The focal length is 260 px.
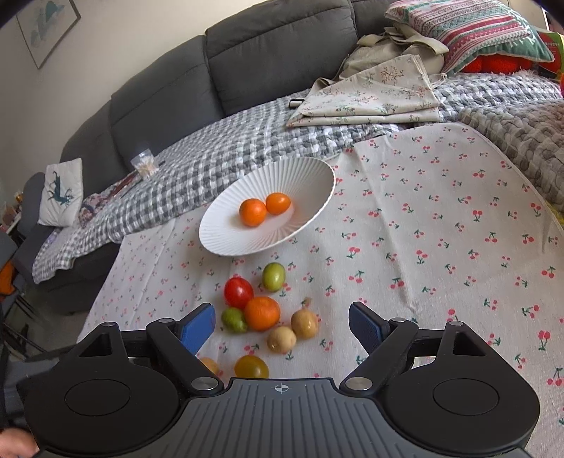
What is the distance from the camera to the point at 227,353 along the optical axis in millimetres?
260

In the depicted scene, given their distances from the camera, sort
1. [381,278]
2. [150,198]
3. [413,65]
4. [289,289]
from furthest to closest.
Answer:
[150,198]
[413,65]
[289,289]
[381,278]

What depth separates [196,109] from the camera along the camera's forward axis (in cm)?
90.1

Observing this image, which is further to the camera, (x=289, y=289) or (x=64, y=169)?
(x=64, y=169)

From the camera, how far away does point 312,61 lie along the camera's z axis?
2.367ft

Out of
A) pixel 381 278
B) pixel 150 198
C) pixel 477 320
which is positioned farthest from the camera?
pixel 150 198

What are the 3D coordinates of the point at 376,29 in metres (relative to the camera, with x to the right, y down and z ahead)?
(0.320, -0.738, 0.636)

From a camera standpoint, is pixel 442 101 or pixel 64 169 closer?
pixel 442 101

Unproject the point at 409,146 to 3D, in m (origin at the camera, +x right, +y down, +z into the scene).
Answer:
(0.201, -0.155, 0.366)

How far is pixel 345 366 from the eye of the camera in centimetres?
20.1

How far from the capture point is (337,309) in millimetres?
243

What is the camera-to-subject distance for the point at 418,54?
416mm

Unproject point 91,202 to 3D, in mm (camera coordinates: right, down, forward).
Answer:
(-857, -185, 937)

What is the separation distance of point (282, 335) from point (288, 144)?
370 mm

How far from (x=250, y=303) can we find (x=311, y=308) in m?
0.06

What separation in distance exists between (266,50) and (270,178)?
25.43 inches

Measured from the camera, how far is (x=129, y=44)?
0.88 metres

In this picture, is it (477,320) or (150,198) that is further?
(150,198)

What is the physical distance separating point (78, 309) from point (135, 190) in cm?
88.2

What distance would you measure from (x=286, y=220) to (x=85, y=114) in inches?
61.92

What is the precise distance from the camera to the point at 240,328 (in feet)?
0.86

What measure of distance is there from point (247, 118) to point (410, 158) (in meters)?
0.56

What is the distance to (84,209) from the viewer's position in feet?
2.90
